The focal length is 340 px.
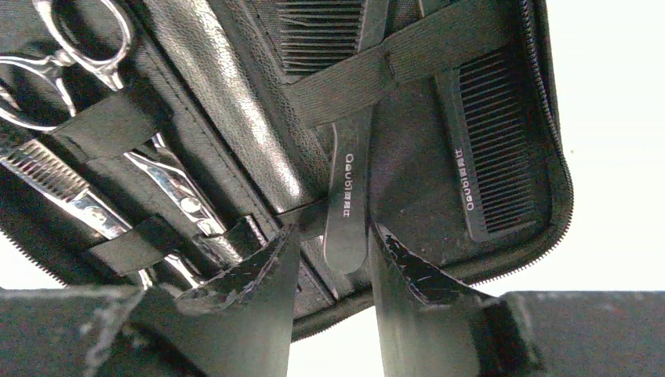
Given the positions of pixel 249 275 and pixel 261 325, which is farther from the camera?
pixel 249 275

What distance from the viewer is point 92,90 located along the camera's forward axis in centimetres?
11.8

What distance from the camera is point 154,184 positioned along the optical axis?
5.35 inches

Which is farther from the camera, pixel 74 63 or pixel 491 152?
pixel 491 152

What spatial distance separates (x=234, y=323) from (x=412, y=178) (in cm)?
10.7

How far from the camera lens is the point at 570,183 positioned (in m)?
0.143

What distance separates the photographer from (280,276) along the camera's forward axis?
0.283ft

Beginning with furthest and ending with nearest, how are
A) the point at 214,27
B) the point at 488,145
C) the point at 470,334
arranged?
the point at 488,145 > the point at 214,27 > the point at 470,334

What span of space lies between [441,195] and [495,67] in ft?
0.175

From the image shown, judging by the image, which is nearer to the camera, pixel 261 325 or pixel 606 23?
pixel 261 325

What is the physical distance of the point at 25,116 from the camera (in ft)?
0.390

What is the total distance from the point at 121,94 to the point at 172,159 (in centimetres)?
2.8

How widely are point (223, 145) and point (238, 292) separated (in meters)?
0.073

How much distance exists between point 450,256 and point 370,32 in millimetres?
108

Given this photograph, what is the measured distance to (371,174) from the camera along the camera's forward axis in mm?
138

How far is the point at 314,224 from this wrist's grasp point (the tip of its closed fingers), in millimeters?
9

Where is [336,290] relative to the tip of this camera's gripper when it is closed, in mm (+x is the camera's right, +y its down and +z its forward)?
(1, 35, 26)

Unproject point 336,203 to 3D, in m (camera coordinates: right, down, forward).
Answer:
(0.001, 0.006, 0.142)

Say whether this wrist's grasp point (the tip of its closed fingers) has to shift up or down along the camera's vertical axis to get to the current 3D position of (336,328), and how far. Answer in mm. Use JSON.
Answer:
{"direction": "down", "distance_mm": 66}

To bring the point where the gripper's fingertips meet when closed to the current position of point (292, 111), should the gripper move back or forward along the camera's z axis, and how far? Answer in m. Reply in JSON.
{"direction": "back", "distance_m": 0.026}

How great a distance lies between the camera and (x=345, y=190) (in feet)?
0.457

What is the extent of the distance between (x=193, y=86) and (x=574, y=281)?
0.748 ft

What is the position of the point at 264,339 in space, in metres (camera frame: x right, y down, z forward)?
(-0.014, 0.029, 0.065)

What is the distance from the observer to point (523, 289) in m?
0.199

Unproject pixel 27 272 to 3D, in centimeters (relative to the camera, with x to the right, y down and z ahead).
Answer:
(-14.9, 4.0, 16.2)

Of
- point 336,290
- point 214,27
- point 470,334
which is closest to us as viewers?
point 470,334

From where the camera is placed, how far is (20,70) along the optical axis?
0.369 ft
